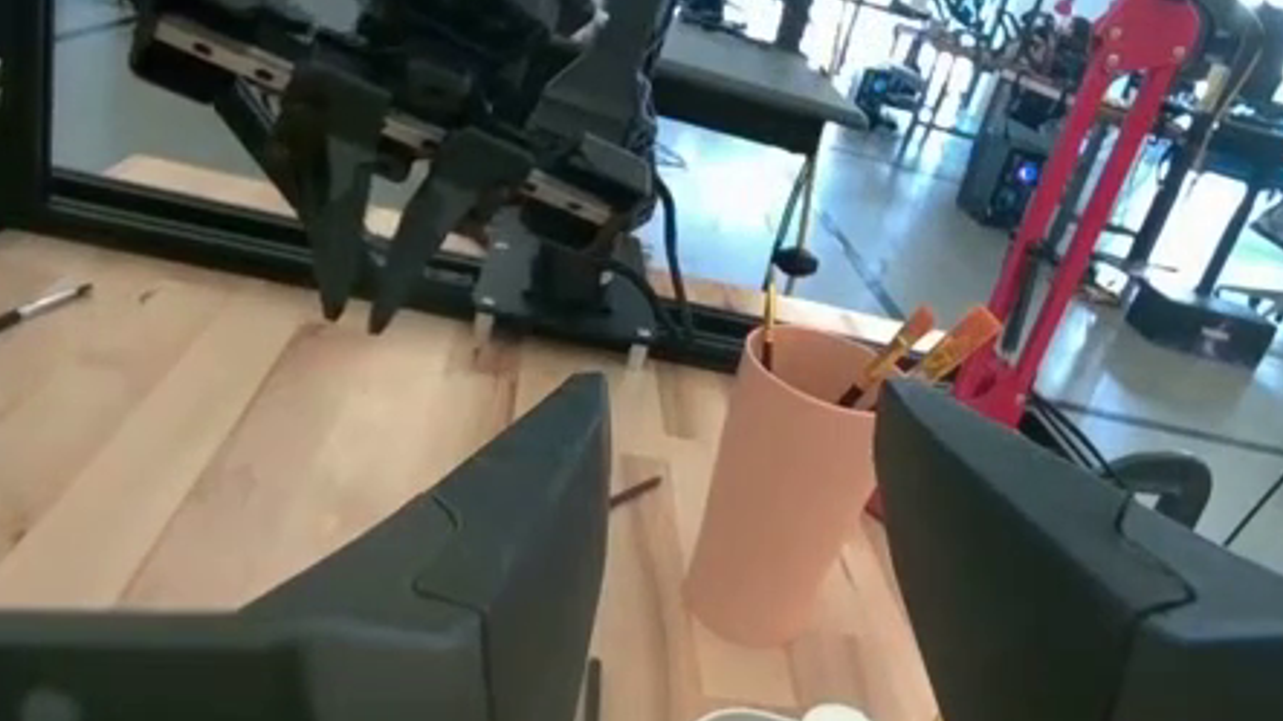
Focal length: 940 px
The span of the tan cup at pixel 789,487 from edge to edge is 6.3 centimeters.
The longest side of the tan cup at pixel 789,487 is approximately 14.4 centimeters.
